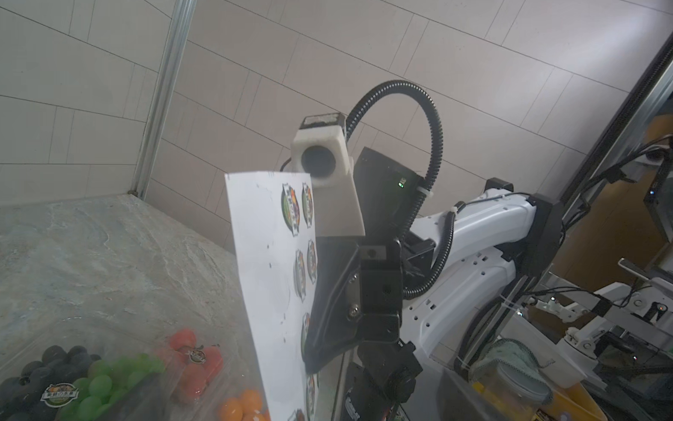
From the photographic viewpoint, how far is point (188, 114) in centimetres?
74.2

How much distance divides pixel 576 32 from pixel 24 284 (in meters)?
1.027

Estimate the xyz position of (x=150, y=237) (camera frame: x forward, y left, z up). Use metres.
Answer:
(0.604, 0.426, -0.057)

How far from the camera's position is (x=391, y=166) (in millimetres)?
275

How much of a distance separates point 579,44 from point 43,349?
3.238 feet

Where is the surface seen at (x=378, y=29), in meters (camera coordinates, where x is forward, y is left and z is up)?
(0.661, -0.087, 0.374)

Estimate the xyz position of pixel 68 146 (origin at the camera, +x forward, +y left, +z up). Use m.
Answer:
(0.557, 0.583, 0.132)

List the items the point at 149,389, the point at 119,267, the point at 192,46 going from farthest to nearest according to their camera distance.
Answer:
the point at 192,46
the point at 119,267
the point at 149,389

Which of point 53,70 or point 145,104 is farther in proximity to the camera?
point 145,104

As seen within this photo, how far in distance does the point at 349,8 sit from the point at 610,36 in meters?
0.499

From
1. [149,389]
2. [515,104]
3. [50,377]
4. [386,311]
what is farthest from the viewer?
[515,104]

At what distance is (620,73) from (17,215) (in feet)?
3.802

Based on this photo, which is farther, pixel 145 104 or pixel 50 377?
pixel 145 104

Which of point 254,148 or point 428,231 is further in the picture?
point 254,148

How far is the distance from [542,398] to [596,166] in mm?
422

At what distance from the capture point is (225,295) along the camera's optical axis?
1.827ft

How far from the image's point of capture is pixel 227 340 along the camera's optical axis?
46.1 centimetres

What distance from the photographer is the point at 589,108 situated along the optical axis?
0.641 metres

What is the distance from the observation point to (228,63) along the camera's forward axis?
710 mm

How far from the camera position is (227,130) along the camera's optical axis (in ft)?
2.419

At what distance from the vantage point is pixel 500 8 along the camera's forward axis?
630mm

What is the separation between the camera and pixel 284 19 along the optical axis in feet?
2.229

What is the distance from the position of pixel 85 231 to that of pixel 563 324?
145.0 cm
